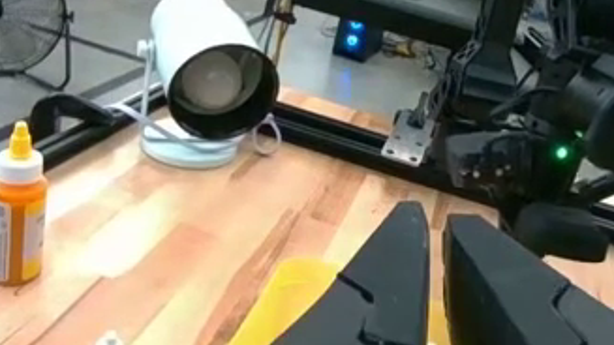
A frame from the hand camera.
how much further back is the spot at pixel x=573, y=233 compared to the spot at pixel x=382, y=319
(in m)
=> 0.377 m
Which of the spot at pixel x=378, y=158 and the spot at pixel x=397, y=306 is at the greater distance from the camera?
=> the spot at pixel x=378, y=158
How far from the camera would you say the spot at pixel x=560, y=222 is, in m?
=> 0.443 m
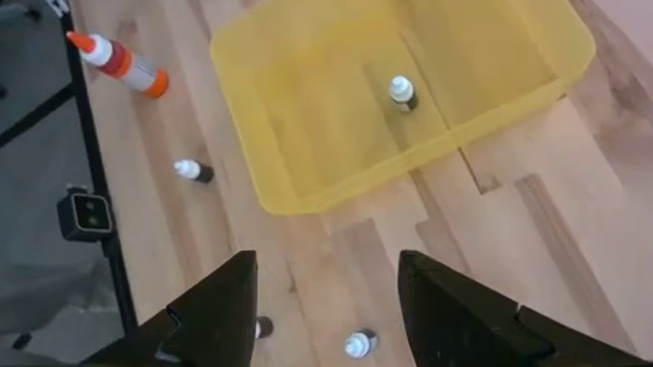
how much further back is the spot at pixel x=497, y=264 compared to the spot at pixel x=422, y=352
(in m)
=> 0.254 m
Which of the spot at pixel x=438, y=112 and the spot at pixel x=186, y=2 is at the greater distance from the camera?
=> the spot at pixel x=186, y=2
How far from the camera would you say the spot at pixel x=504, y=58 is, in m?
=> 0.375 m
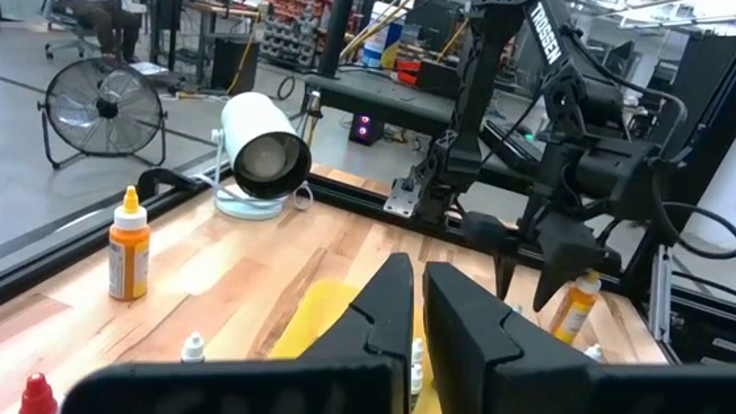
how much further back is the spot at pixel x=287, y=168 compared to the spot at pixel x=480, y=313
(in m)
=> 0.598 m
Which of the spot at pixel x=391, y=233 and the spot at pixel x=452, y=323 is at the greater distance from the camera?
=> the spot at pixel x=391, y=233
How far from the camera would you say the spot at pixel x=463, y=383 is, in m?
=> 0.071 m
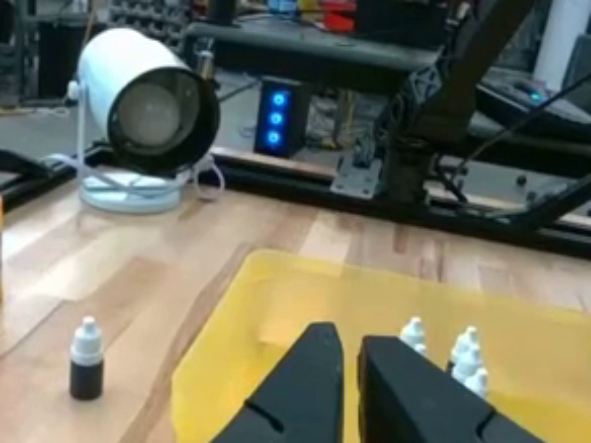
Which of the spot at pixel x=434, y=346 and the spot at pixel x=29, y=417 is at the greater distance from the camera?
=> the spot at pixel x=434, y=346
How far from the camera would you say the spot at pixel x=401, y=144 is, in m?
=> 0.756 m
